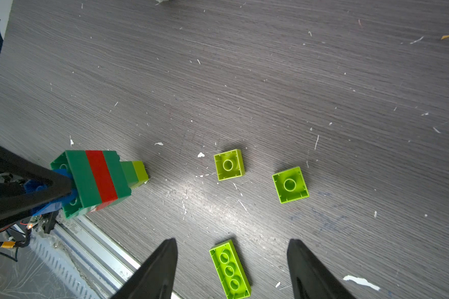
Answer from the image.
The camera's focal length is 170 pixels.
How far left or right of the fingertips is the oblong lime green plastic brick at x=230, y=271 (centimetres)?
Left: 0.8 centimetres
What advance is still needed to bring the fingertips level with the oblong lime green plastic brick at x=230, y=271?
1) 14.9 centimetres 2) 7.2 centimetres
2
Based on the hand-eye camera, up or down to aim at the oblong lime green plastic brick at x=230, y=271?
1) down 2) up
1
